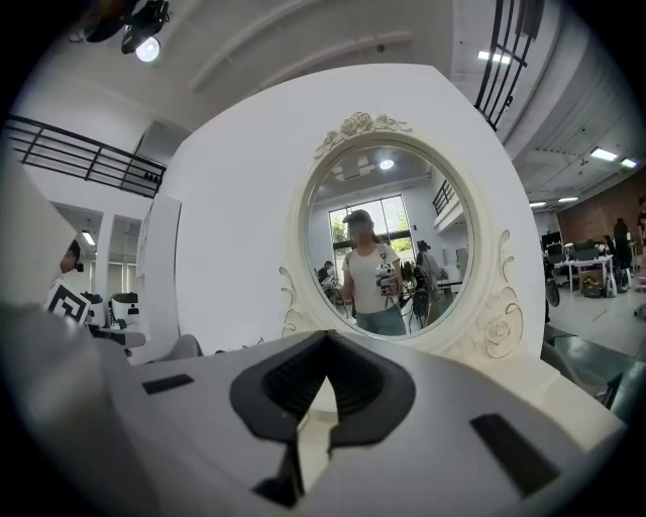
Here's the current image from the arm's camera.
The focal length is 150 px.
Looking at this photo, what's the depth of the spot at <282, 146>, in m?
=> 0.570
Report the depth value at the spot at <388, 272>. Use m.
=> 0.372
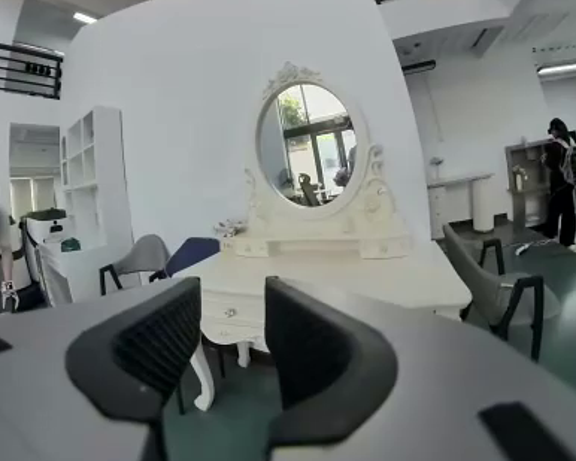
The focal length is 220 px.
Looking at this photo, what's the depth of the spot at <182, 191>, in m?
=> 1.318
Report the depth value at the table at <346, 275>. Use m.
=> 0.774
